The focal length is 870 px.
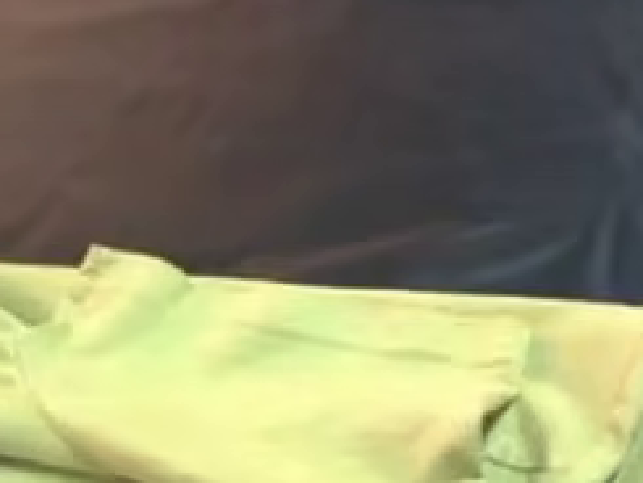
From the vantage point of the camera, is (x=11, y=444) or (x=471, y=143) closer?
(x=11, y=444)

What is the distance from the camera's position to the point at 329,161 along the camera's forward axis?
39.2 cm

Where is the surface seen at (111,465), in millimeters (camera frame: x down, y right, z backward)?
(69, -64, -267)

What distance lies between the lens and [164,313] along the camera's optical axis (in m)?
0.313

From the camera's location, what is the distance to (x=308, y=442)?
259 millimetres

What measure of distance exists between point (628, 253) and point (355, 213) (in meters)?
0.112

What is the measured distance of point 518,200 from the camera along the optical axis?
34.8 cm

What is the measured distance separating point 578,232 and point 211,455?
6.46 inches

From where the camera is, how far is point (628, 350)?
0.269 m

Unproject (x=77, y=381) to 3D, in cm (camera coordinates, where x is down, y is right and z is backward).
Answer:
(4.6, -7.9, -29.0)

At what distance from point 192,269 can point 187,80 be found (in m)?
0.147

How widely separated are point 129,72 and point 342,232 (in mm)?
190

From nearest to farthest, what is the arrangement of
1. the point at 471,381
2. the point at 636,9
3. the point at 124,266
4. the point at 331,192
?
1. the point at 471,381
2. the point at 124,266
3. the point at 331,192
4. the point at 636,9

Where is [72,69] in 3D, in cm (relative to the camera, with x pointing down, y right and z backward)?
(-9.3, -13.4, -49.9)

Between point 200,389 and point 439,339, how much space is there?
0.079 metres

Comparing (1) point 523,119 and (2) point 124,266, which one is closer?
(2) point 124,266

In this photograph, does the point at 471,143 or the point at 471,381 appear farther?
the point at 471,143

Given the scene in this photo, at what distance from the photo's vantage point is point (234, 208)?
1.249ft

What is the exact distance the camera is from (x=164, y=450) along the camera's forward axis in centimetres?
26.2

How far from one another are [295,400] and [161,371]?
49 mm

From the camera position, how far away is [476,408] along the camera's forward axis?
0.830 feet

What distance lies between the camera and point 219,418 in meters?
0.269

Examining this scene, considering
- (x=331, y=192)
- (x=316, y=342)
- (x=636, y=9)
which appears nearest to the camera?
(x=316, y=342)
